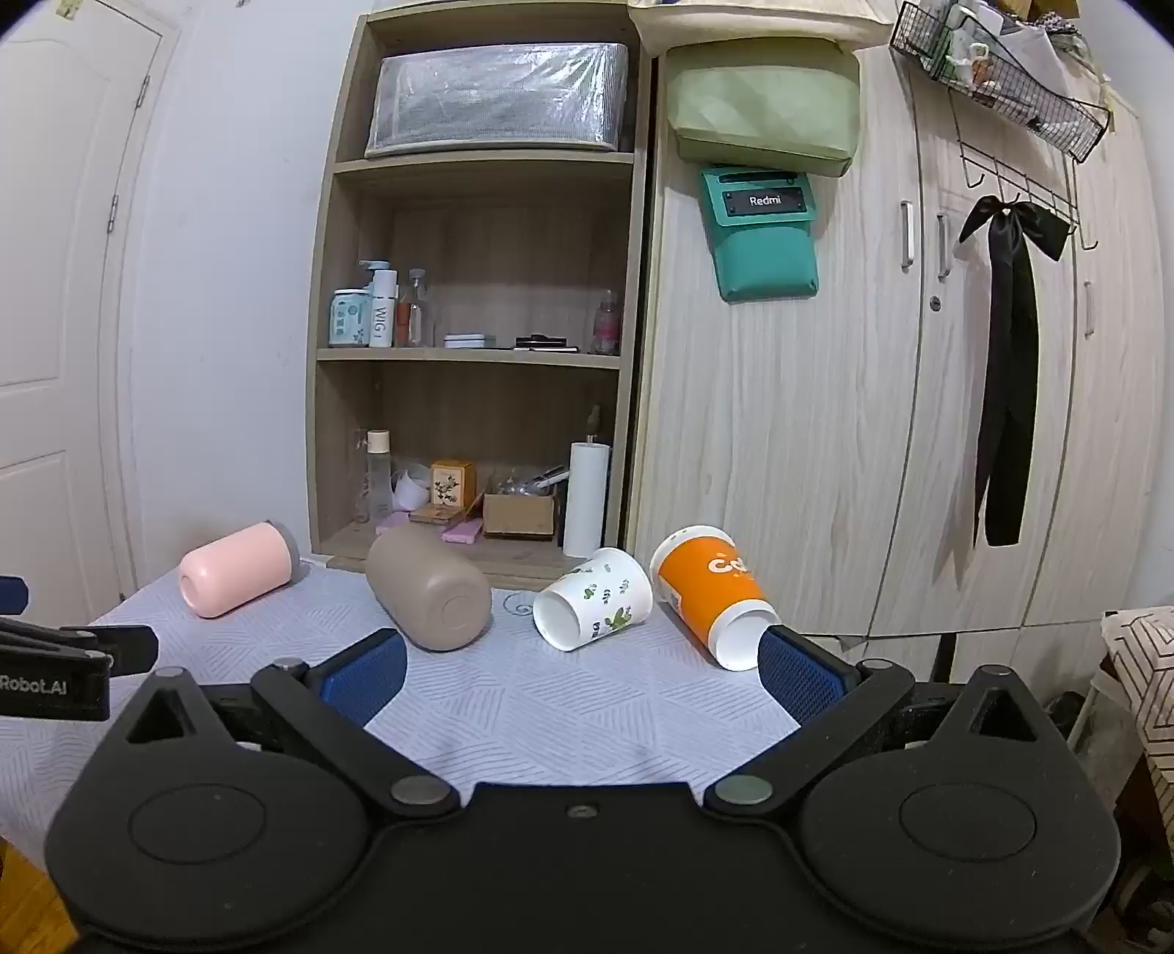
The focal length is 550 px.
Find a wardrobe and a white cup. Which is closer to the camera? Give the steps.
Wardrobe: pixel (843, 404), depth ≈ 64.9 cm
White cup: pixel (594, 599), depth ≈ 40.9 cm
Comparison: 40.9 < 64.9
Closer to the camera: white cup
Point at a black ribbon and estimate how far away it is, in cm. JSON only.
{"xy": [1010, 366], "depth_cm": 51.6}
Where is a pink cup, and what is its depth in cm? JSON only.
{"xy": [235, 569], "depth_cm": 39.1}
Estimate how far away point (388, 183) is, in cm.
73.2
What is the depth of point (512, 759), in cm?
28.7
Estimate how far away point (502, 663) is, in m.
0.39
